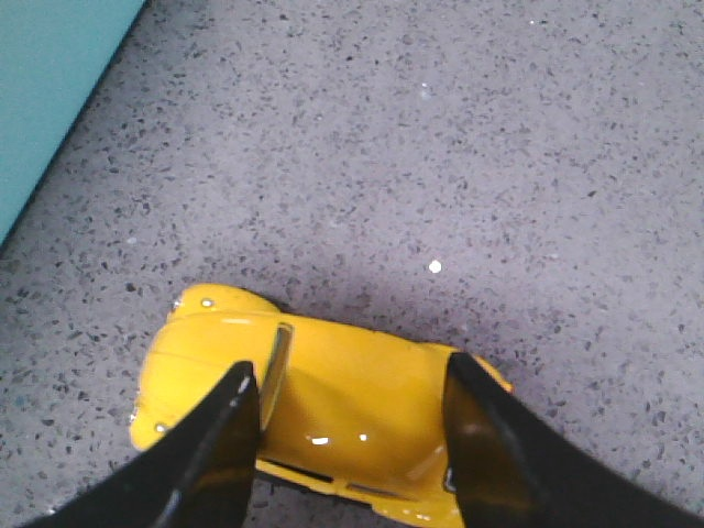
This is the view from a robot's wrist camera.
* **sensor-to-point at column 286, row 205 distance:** 182 mm
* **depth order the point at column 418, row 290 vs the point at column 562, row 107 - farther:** The point at column 562, row 107
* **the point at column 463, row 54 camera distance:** 209 mm
